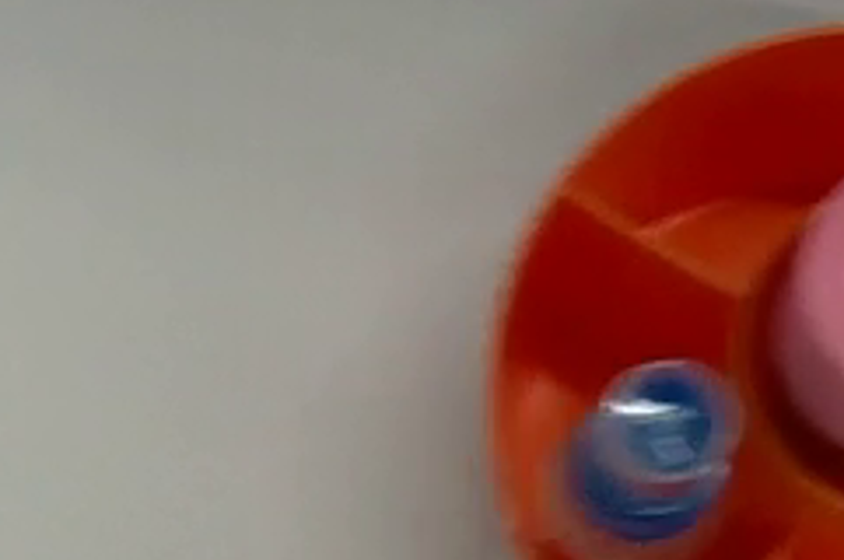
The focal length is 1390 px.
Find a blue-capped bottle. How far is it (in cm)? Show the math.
Location: (646, 463)
Edges: (573, 435), (718, 497)
Span in pixels = √((718 − 573)² + (497 − 435)²) = 158 px
Actual span ≈ 2.4 cm
Depth = focal length × actual span ÷ span in pixels = 1390 × 2.4 ÷ 158 = 21.1 cm
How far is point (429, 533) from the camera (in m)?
0.345
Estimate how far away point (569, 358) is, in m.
0.281
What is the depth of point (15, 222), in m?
0.380
